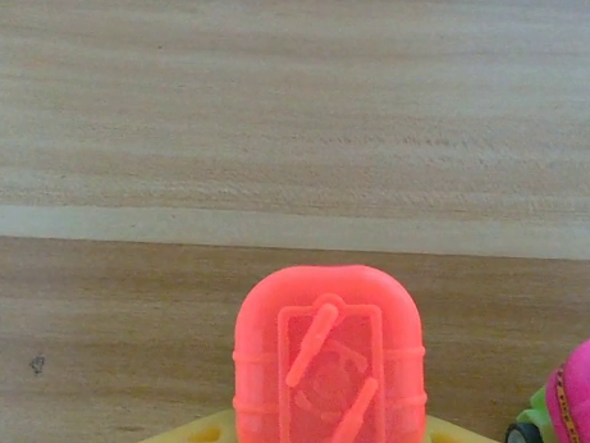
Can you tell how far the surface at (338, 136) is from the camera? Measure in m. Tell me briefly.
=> Maybe 0.138 meters.
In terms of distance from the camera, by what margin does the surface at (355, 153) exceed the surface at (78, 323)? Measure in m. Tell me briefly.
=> The gap is 0.021 meters.
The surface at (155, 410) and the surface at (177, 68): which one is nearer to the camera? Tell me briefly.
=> The surface at (155, 410) is the nearer one.
